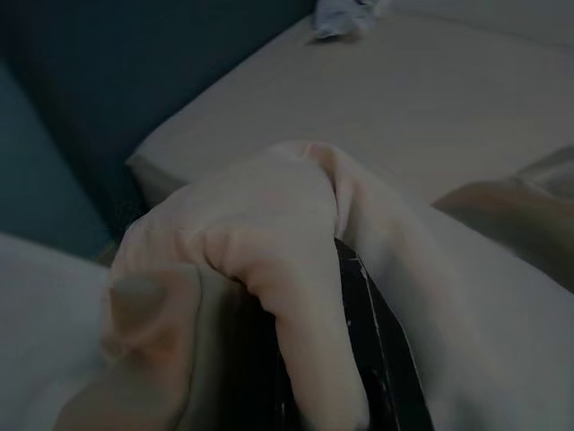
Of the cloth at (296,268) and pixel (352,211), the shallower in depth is the cloth at (296,268).
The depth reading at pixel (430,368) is 7 centimeters.
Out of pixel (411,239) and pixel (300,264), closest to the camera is pixel (300,264).
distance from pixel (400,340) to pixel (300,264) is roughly 2 centimeters
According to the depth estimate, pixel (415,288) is 8 centimeters from the camera.
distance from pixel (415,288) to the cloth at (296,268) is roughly 3 centimeters
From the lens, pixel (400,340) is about 7 centimeters away.
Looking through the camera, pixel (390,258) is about 9 centimeters away.
